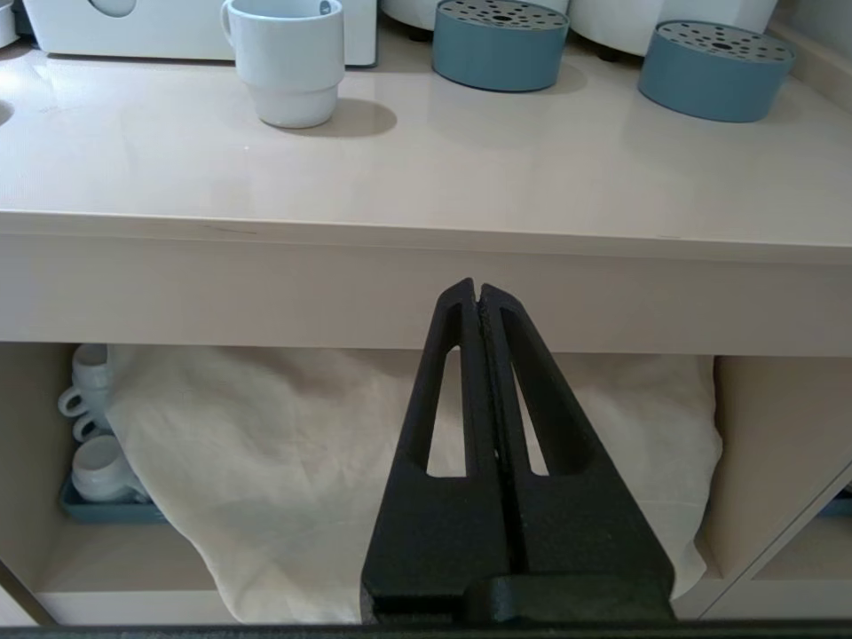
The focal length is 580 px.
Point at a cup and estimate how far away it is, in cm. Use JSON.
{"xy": [282, 32], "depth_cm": 36.3}
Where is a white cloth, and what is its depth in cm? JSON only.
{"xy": [255, 427], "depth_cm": 62.6}
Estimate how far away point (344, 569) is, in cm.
66.8
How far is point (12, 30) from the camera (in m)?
0.476
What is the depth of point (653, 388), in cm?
66.5
